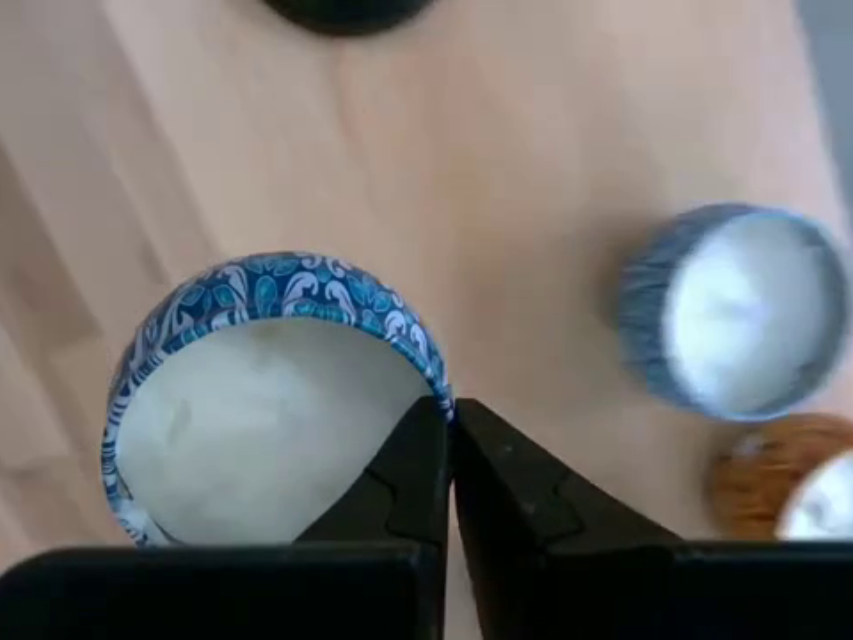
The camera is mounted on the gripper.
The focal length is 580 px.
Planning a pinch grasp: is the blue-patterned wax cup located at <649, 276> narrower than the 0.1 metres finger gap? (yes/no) Yes.
